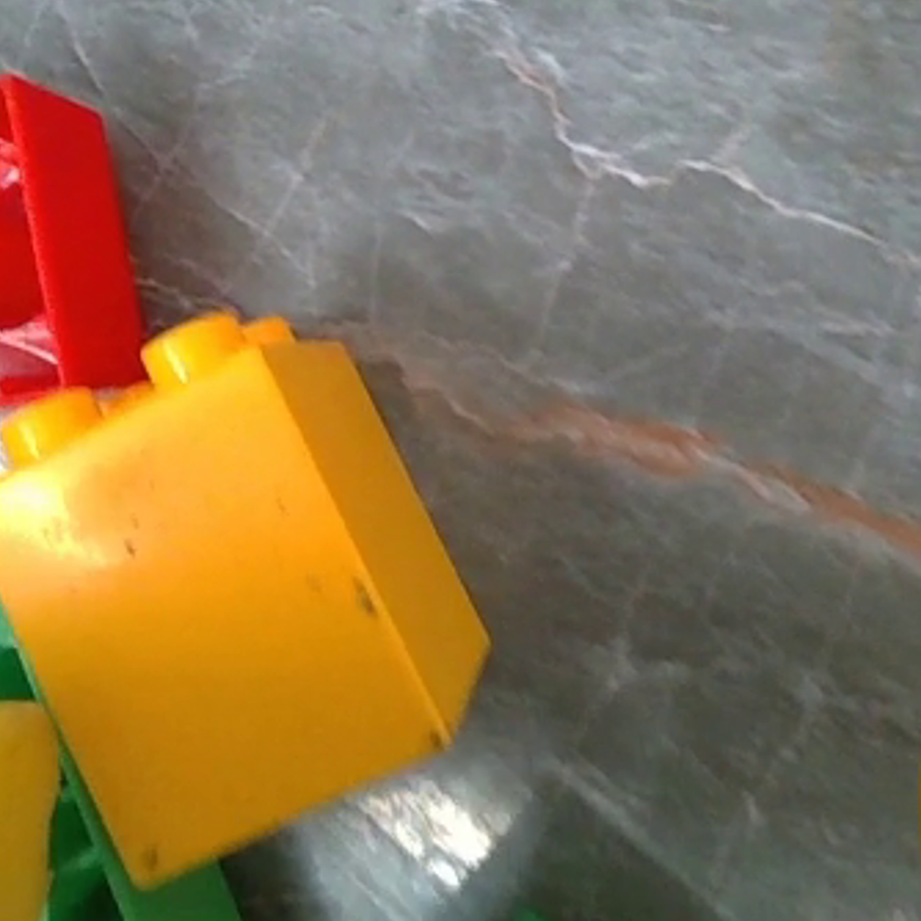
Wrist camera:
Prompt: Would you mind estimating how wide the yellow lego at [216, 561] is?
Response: About 1.6 in

